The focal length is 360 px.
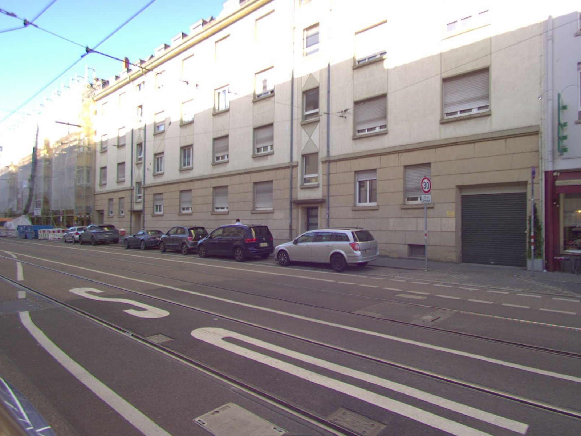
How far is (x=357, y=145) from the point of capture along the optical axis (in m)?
16.8

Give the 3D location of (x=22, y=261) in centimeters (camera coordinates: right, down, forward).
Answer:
(-1039, 163, 1440)

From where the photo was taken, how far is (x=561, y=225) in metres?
11.7

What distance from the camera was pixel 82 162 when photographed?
38.5 metres

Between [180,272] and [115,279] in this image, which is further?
[180,272]

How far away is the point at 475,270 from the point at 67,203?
4040 cm

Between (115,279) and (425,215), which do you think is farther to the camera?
(425,215)

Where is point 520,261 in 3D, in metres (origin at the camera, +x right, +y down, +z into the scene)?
(8.13, 1.49, 12.57)

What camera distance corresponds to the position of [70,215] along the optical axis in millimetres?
38373

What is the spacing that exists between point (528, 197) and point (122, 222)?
32290mm

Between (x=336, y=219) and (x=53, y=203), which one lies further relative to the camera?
(x=53, y=203)

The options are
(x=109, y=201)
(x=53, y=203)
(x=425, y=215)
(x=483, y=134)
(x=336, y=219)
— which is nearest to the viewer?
(x=483, y=134)

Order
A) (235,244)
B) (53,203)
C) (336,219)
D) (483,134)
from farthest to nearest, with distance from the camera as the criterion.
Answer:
(53,203), (336,219), (235,244), (483,134)

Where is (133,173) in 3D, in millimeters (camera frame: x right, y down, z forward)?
(-14044, -3882, 32818)

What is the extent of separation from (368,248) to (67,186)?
123 feet

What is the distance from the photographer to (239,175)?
22.6 metres

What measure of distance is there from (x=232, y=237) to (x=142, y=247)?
9.20 metres

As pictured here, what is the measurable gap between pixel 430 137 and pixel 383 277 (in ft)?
21.1

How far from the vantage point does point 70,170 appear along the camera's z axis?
38.5 m

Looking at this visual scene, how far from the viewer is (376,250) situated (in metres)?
13.1

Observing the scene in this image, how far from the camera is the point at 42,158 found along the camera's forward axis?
45.9 metres

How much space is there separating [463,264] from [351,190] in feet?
19.2

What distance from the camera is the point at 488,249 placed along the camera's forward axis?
43.4 ft
